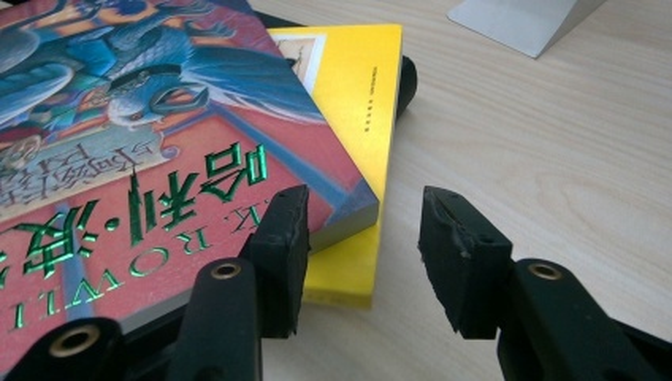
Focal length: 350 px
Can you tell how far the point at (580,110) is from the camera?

The depth is 21.5 centimeters.

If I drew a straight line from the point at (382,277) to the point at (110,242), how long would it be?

Best guess: 11.4 centimeters.

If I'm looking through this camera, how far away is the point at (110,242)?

The depth is 10.1 centimeters.

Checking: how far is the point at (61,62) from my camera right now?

It's 17.8 centimeters away.

